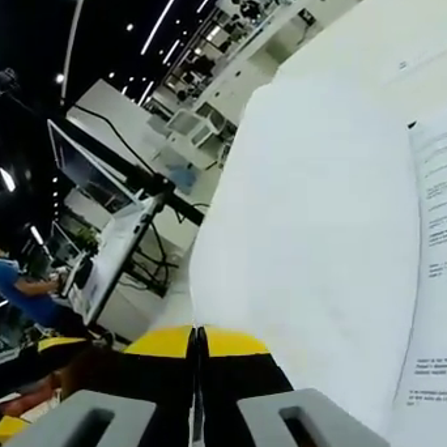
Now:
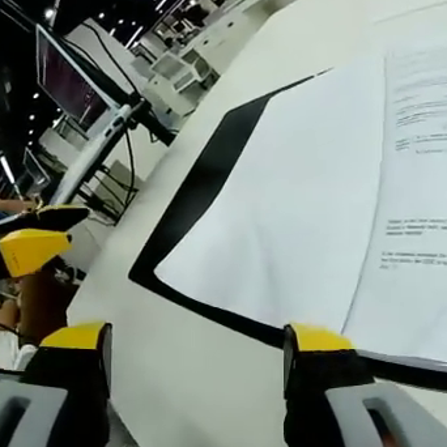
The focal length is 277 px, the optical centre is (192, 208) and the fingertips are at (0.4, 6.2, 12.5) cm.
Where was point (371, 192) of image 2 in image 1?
[405, 318]
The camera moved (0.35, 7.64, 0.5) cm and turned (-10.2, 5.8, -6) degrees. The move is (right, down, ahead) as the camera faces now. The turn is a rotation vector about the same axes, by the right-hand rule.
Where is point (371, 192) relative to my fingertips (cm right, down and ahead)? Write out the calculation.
Match in image 1: (405, 318)
Lens distortion: too large to triangulate
Depth by eye ~ 15.0 cm
Right of the camera ~ 11.5 cm
Down from the camera ~ -1.0 cm
Offset = (right, down, depth) - fingertips = (11.5, -1.0, 15.0) - (0.4, 6.2, 12.5) = (11.1, -7.2, 2.5) cm
Between the fingers? no
